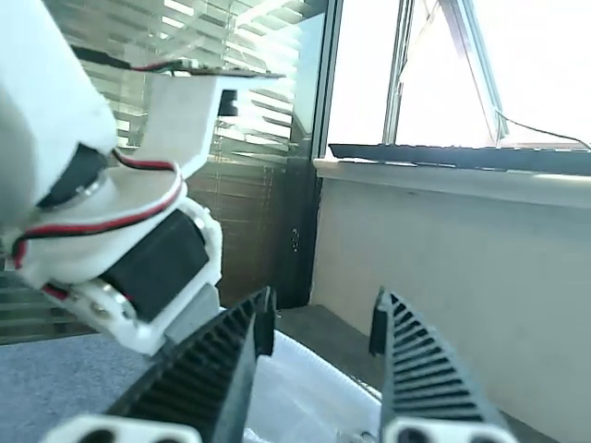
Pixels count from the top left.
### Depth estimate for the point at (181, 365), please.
I'd say 9.2 centimetres.

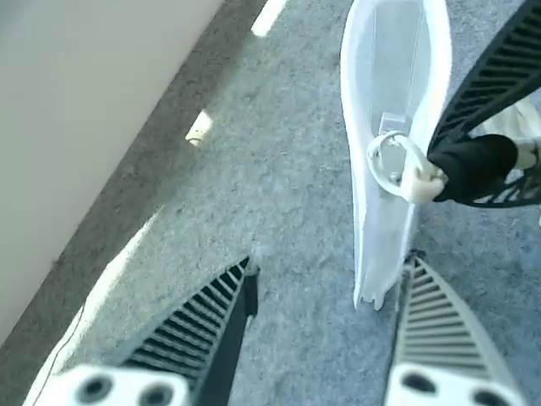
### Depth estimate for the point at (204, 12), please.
I'd say 56.1 centimetres.

